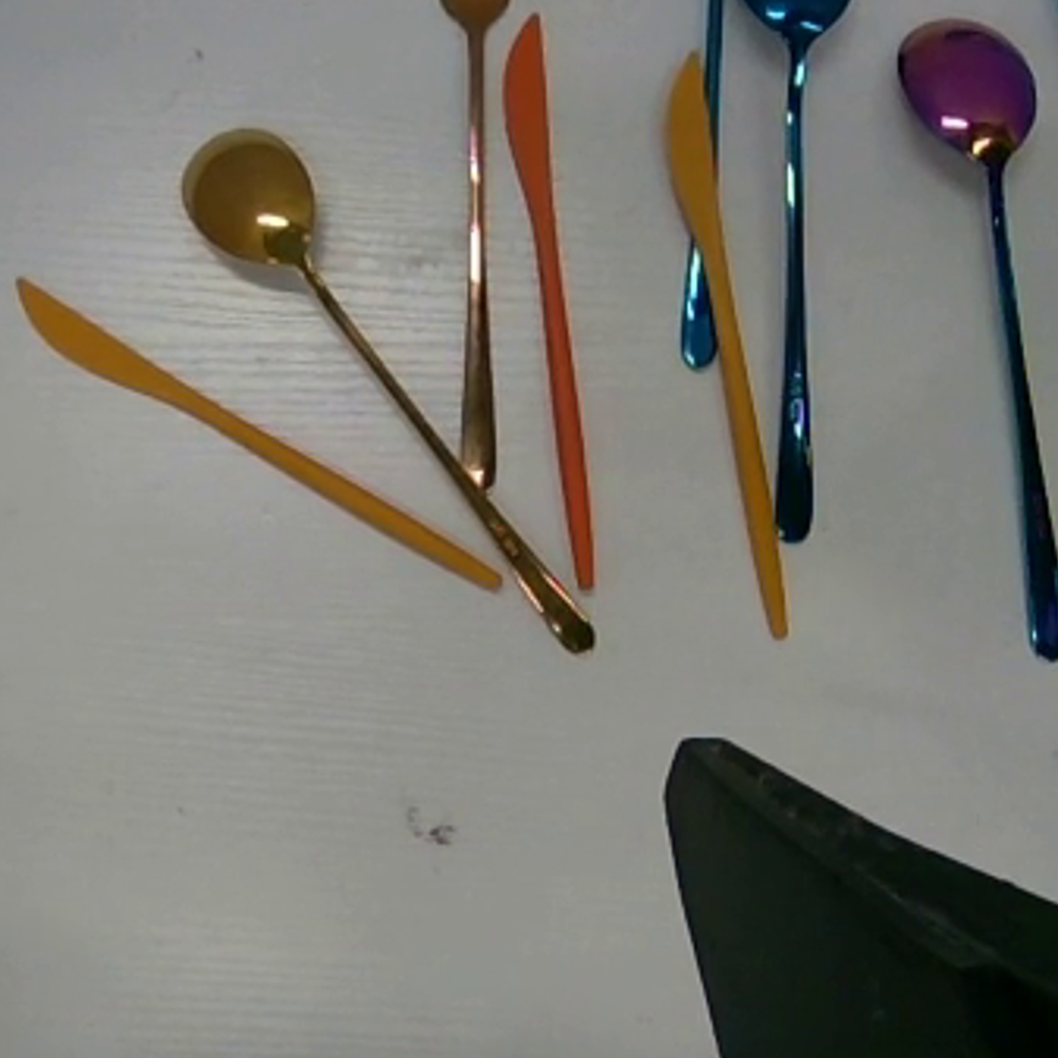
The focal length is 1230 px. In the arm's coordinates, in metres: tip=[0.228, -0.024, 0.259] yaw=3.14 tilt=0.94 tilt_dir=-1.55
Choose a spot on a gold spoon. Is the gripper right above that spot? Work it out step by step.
Gold spoon: pixel (249, 193)
Where the gripper would land: (371, 714)
Error right in the image ≈ -0.039 m
Error up in the image ≈ 0.167 m
Image right, in the arm's axes = (cos(yaw), sin(yaw)) = (cos(3.14), sin(3.14)) = (-1.000, 0.002)
Image up, in the arm's axes = (-sin(yaw), cos(yaw)) = (-0.002, -1.000)
Move = error right × image right + error up × image up = -0.039 × (-1.000, 0.002) + 0.167 × (-0.002, -1.000) = (0.039, -0.167) m
New position = tip + move = (0.228, -0.024) + (0.039, -0.167) = (0.267, -0.191) m
Length of the move = √(0.039² + (-0.167)²) = 0.171 m
Lined up (within 0.02 m)? 0.171 ≥ 0.02, so no
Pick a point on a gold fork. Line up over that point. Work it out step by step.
Gold fork: pixel (478, 4)
Where the gripper would land: (371, 714)
Error right in the image ≈ 0.035 m
Error up in the image ≈ 0.230 m
Image right, in the arm's axes = (cos(yaw), sin(yaw)) = (cos(3.14), sin(3.14)) = (-1.000, 0.002)
Image up, in the arm's axes = (-sin(yaw), cos(yaw)) = (-0.002, -1.000)
Move = error right × image right + error up × image up = 0.035 × (-1.000, 0.002) + 0.230 × (-0.002, -1.000) = (-0.035, -0.230) m
New position = tip + move = (0.228, -0.024) + (-0.035, -0.230) = (0.193, -0.254) m
Length of the move = √((-0.035)² + (-0.230)²) = 0.233 m
Lined up already (within 0.02 m)? 0.233 ≥ 0.02, so no
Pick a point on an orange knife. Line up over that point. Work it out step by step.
Orange knife: pixel (529, 120)
Where the gripper would land: (371, 714)
Error right in the image ≈ 0.051 m
Error up in the image ≈ 0.192 m
Image right, in the arm's axes = (cos(yaw), sin(yaw)) = (cos(3.14), sin(3.14)) = (-1.000, 0.002)
Image up, in the arm's axes = (-sin(yaw), cos(yaw)) = (-0.002, -1.000)
Move = error right × image right + error up × image up = 0.051 × (-1.000, 0.002) + 0.192 × (-0.002, -1.000) = (-0.051, -0.192) m
New position = tip + move = (0.228, -0.024) + (-0.051, -0.192) = (0.177, -0.216) m
Length of the move = √((-0.051)² + (-0.192)²) = 0.199 m
Lined up already (within 0.02 m)? 0.199 ≥ 0.02, so no
